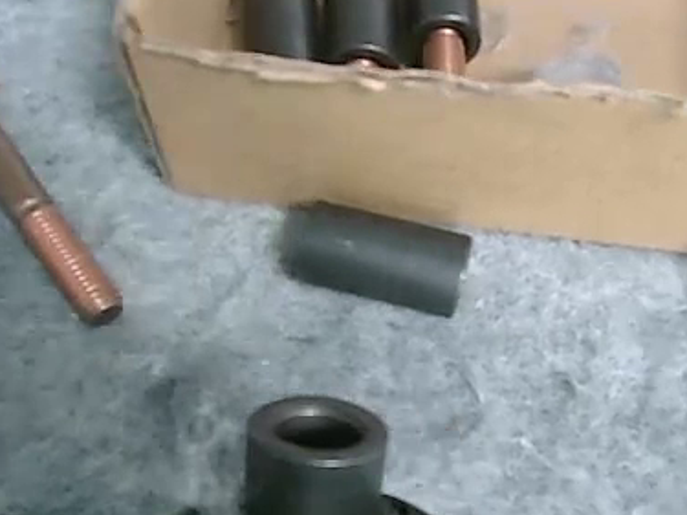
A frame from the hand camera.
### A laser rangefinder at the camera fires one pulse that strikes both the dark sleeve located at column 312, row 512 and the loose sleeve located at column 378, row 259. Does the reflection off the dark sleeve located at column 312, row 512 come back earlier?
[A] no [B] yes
[B] yes

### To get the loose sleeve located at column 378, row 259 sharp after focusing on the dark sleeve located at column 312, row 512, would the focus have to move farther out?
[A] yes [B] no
[A] yes

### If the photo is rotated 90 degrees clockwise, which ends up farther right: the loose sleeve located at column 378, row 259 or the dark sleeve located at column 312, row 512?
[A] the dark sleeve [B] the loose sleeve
[B] the loose sleeve

